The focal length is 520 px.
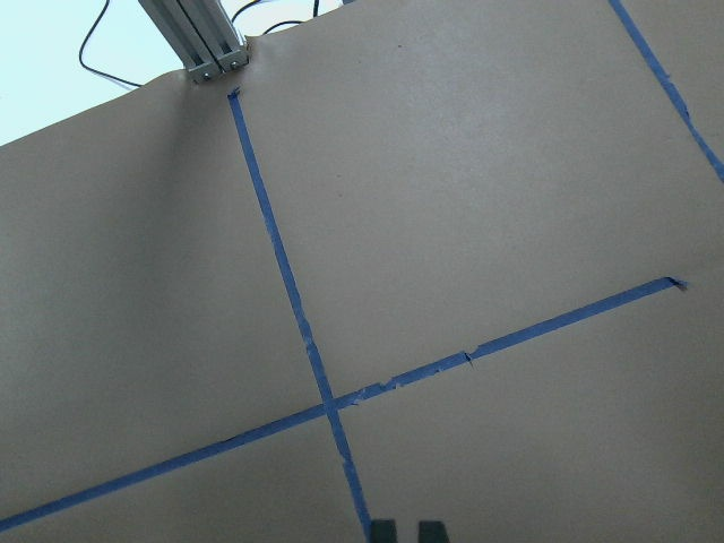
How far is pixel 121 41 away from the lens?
718mm

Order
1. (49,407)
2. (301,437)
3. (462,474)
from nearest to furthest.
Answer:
(462,474) → (301,437) → (49,407)

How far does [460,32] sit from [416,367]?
344 millimetres

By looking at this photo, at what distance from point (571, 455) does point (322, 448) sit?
0.202 meters

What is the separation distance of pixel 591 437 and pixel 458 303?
149 millimetres

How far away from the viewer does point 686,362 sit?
0.419 metres

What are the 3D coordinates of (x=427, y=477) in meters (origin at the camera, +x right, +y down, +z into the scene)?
(0.052, 0.169, 0.426)

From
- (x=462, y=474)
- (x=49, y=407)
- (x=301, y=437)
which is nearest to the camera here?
(x=462, y=474)

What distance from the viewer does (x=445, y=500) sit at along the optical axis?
41.9 centimetres

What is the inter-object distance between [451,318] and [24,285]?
1.423ft

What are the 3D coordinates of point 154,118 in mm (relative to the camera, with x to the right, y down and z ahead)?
(-227, -165, 568)

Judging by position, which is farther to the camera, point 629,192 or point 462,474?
point 629,192

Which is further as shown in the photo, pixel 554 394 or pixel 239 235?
pixel 239 235

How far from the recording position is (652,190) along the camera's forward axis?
0.461 m

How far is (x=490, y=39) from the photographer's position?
0.530 meters

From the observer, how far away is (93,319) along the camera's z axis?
513 mm

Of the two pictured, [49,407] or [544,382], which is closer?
[544,382]

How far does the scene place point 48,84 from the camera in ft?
2.360

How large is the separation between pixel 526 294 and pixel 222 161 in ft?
1.077

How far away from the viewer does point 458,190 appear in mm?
490

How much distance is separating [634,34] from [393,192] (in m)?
0.281

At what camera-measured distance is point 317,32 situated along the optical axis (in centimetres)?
56.6

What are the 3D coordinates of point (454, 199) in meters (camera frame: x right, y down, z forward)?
(0.085, -0.066, 0.488)
